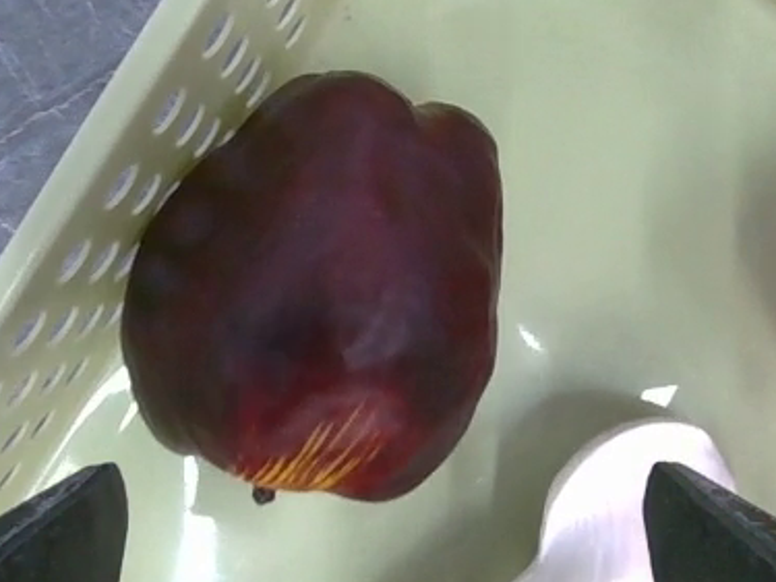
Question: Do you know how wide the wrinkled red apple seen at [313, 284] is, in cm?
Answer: 6.8 cm.

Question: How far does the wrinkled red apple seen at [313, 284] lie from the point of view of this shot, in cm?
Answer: 15.1 cm.

